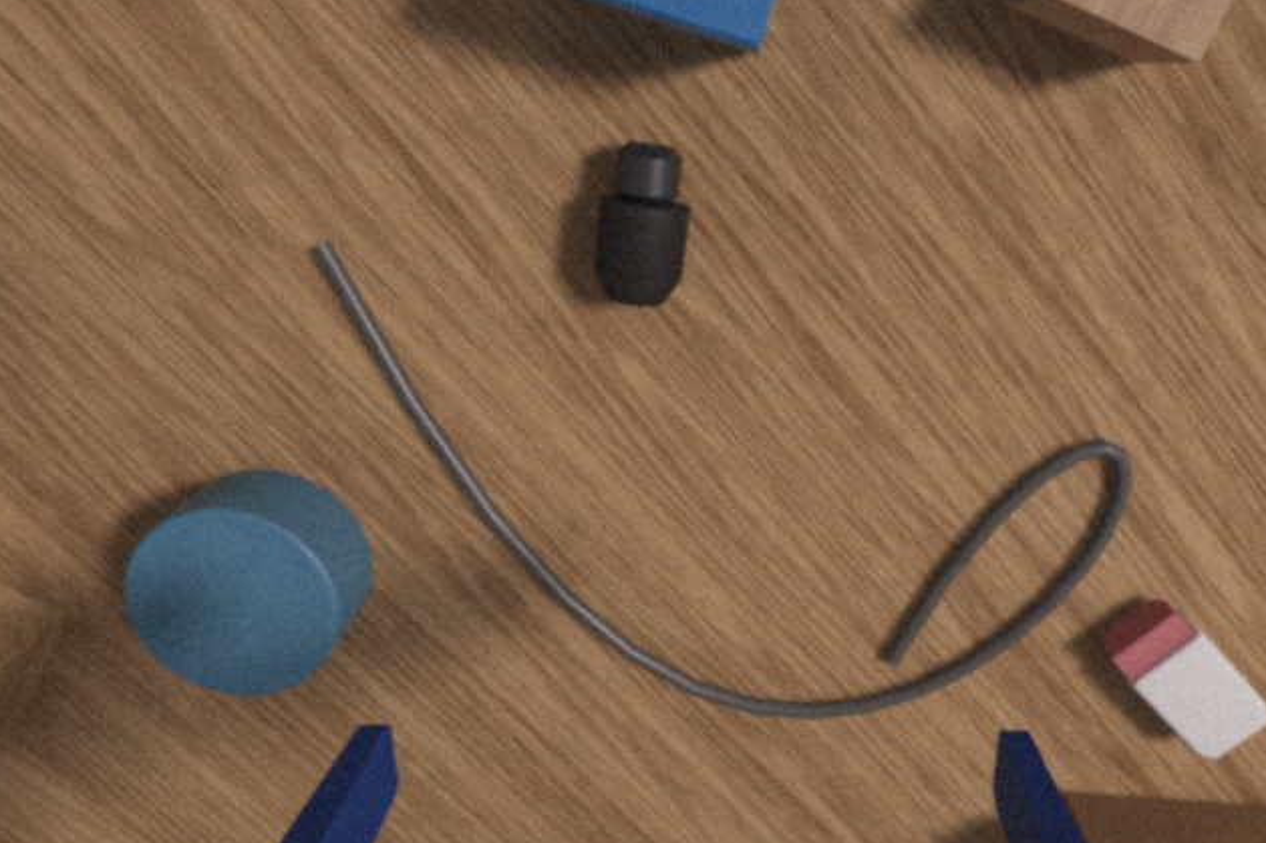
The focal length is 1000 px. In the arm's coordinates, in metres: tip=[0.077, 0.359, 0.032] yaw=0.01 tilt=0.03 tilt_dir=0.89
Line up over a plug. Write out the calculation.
Plug: at (643, 226)
Where the gripper would land: (709, 467)
Offset right in the picture ≈ -0.014 m
Offset up in the picture ≈ 0.071 m
Picture right, in the arm's axes = (cos(yaw), sin(yaw)) = (cos(0.01), sin(0.01)) = (1.000, 0.010)
Picture up, in the arm's axes = (-sin(yaw), cos(yaw)) = (-0.010, 1.000)
Move = offset right × picture right + offset up × picture up = -0.014 × (1.000, 0.010) + 0.071 × (-0.010, 1.000) = (-0.015, 0.071) m
Goal = tip + move = (0.077, 0.359) + (-0.015, 0.071) = (0.062, 0.430) m
Length of the move = √((-0.015)² + 0.071²) = 0.073 m
Lined up to begin with (within 0.02 m)? 0.073 ≥ 0.02, so no
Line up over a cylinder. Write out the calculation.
Cylinder: at (248, 582)
Where the gripper would land: (709, 467)
Offset right in the picture ≈ -0.121 m
Offset up in the picture ≈ -0.021 m
Picture right, in the arm's axes = (cos(yaw), sin(yaw)) = (cos(0.01), sin(0.01)) = (1.000, 0.010)
Picture up, in the arm's axes = (-sin(yaw), cos(yaw)) = (-0.010, 1.000)
Move = offset right × picture right + offset up × picture up = -0.121 × (1.000, 0.010) + (-0.021) × (-0.010, 1.000) = (-0.121, -0.022) m
Goal = tip + move = (0.077, 0.359) + (-0.121, -0.022) = (-0.044, 0.337) m
Length of the move = √((-0.121)² + (-0.022)²) = 0.123 m
Lined up to begin with (within 0.02 m)? 0.123 ≥ 0.02, so no
